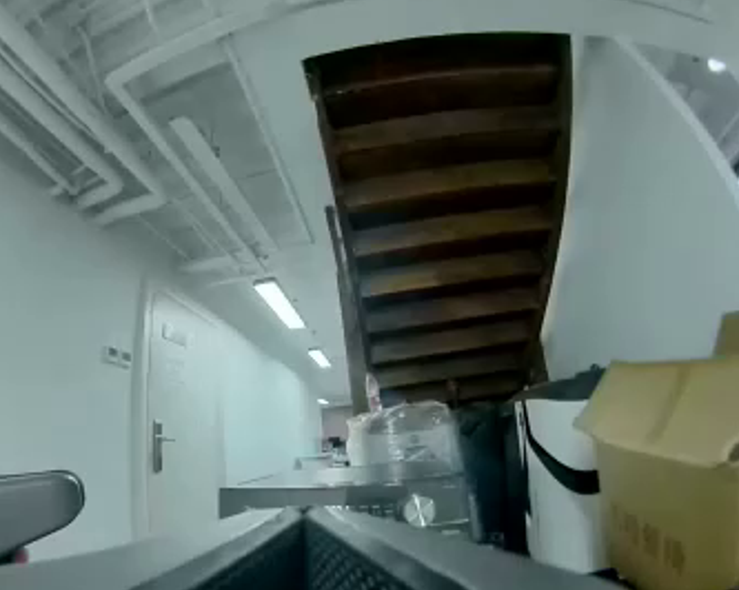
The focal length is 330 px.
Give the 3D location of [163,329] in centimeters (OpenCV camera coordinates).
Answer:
(-138.0, 20.0, 197.4)

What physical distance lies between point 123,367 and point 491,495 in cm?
237.5

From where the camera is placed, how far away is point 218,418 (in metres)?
2.43

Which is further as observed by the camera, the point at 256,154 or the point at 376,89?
the point at 256,154

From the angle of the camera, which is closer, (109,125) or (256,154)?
(109,125)

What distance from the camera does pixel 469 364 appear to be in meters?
2.47

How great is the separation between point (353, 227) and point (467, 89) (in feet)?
2.93

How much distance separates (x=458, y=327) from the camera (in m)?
2.36

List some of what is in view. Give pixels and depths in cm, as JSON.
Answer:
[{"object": "dial", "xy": [424, 509], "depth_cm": 58.9}]

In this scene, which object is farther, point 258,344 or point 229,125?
point 258,344

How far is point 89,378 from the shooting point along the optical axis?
126.6 cm

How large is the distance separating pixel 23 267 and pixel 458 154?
2123mm

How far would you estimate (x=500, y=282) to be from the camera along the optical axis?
2172mm

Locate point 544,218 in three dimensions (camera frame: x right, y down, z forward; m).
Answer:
(0.993, -0.446, 1.870)

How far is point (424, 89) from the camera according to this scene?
58.36 inches

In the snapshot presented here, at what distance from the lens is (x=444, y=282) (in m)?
2.00

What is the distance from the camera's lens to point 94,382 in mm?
1287

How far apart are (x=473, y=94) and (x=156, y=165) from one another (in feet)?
5.55
